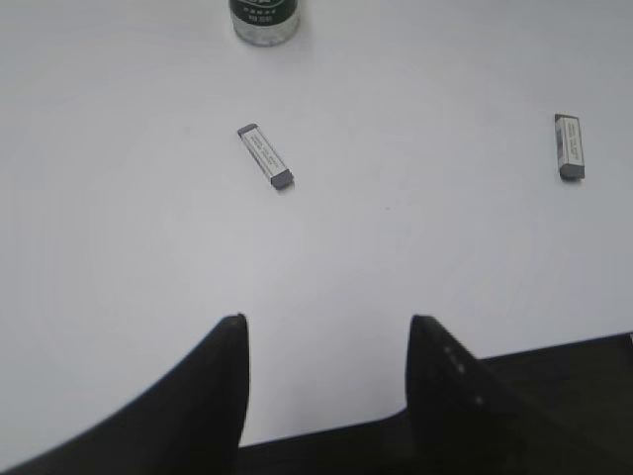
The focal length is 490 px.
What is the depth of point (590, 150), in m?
0.394
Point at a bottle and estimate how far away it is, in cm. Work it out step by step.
Position in the image: (262, 22)
Opposite edges: (233, 23), (298, 23)
Span in the image = 298 - 233 = 65 px
Real span ≈ 5.5 cm
Distance = focal length · real span / span in the image = 490 · 5.5 / 65 = 41.5 cm
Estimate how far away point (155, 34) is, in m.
0.429
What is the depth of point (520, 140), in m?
0.396
